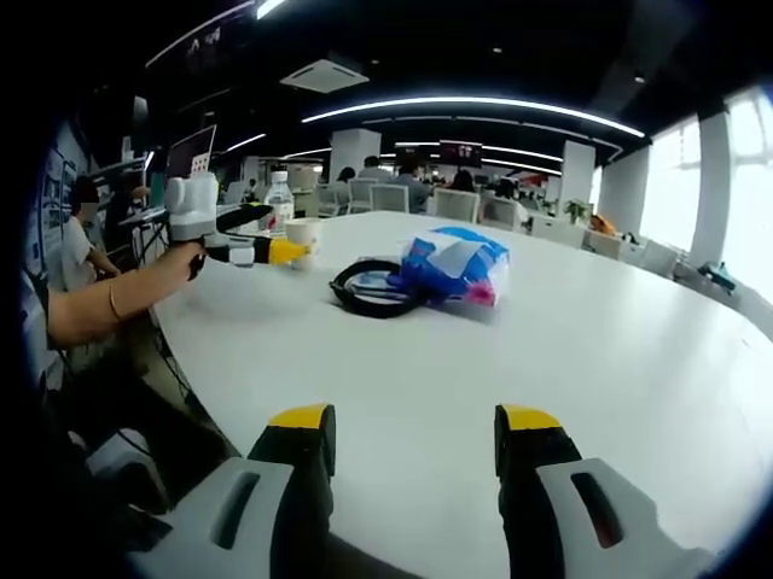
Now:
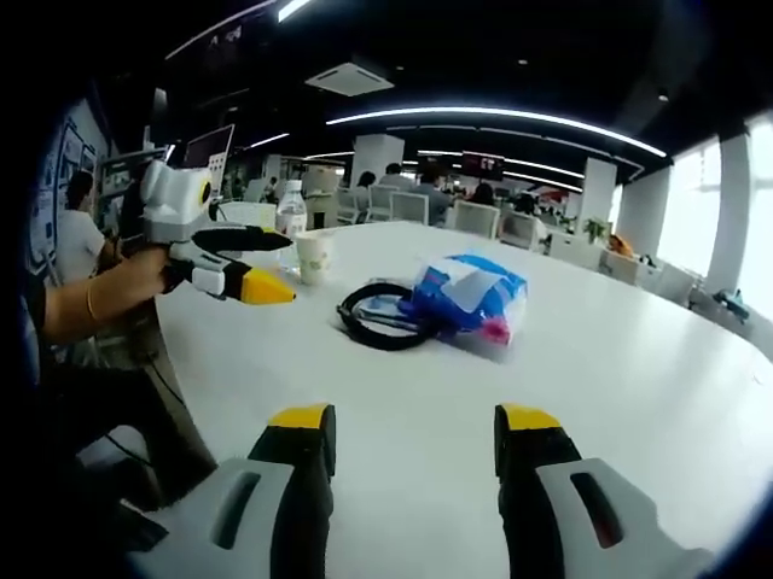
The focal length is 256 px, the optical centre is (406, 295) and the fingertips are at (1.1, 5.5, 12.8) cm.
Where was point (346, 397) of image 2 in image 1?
[344, 370]
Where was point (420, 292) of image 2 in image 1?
[408, 264]
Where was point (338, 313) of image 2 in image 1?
[331, 288]
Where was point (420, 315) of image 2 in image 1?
[409, 287]
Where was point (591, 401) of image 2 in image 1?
[578, 372]
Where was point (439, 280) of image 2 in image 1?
[424, 251]
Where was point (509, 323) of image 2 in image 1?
[493, 286]
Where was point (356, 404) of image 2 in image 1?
[354, 376]
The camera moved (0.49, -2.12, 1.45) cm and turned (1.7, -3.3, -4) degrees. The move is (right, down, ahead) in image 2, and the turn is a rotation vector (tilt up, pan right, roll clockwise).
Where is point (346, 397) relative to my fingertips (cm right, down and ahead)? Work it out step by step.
Same point in image 1: (344, 370)
Lens distortion: too large to triangulate
Depth by eye ≈ 19.4 cm
Right of the camera ≈ -4.9 cm
Down from the camera ≈ 8.4 cm
Offset = (right, down, depth) - fingertips = (-4.9, 8.4, 19.4) - (1.1, 5.5, 12.8) = (-6.0, 2.9, 6.6) cm
If I closed now, would that point be between the fingertips? no
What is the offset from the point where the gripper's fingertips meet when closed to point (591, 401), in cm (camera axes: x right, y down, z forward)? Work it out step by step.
Same point in image 1: (578, 372)
Lens distortion: too large to triangulate
Depth by eye ≈ 19.2 cm
Right of the camera ≈ 18.8 cm
Down from the camera ≈ 10.8 cm
Offset = (right, down, depth) - fingertips = (18.8, 10.8, 19.2) - (1.1, 5.5, 12.8) = (17.7, 5.3, 6.4) cm
If I closed now, would that point be between the fingertips? no
